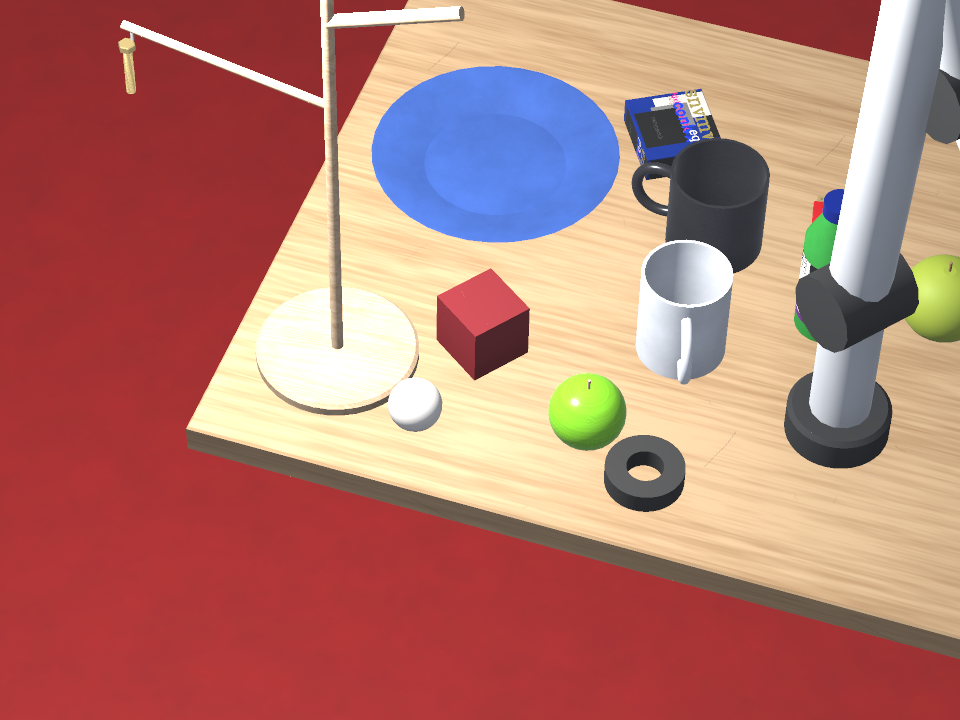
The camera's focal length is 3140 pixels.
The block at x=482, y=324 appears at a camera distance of 2.69 metres.
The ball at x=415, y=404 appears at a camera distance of 2.65 metres.
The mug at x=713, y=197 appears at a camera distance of 2.85 metres.
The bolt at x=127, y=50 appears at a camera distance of 2.51 metres.
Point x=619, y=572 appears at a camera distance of 3.53 metres.
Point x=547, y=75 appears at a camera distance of 2.94 metres.
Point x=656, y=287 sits 2.73 metres from the camera.
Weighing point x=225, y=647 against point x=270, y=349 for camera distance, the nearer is point x=270, y=349.
